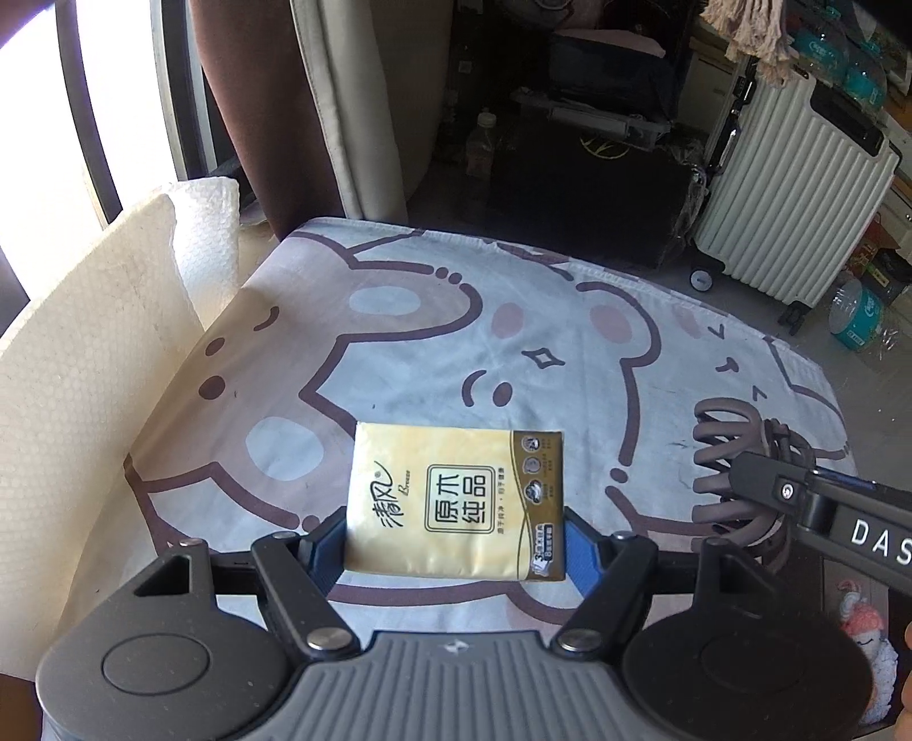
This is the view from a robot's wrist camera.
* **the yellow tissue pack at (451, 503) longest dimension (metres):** 0.068
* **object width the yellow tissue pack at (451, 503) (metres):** 0.048
